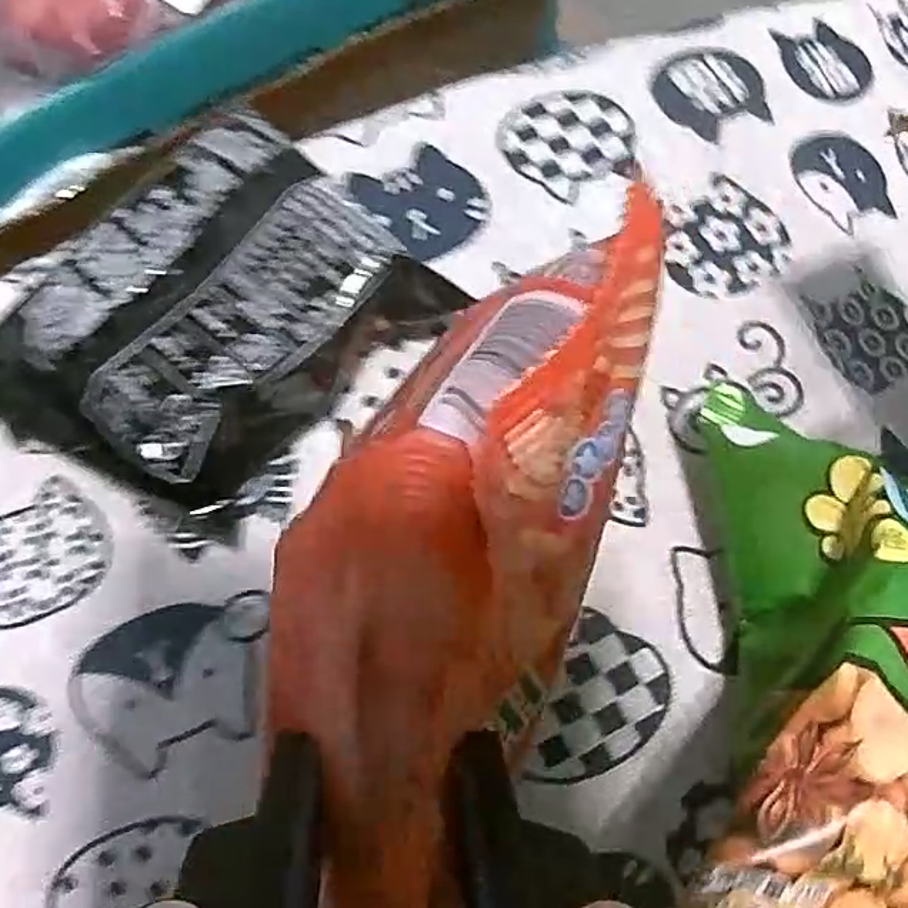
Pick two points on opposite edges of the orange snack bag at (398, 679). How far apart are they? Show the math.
Physical span ≈ 4.1 cm
Opposite edges: (268, 660), (542, 700)
Span in the image = √((542 - 268)² + (700 - 660)²) = 277 px
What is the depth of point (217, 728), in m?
0.184
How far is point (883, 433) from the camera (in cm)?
20.1
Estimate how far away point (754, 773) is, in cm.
12.8
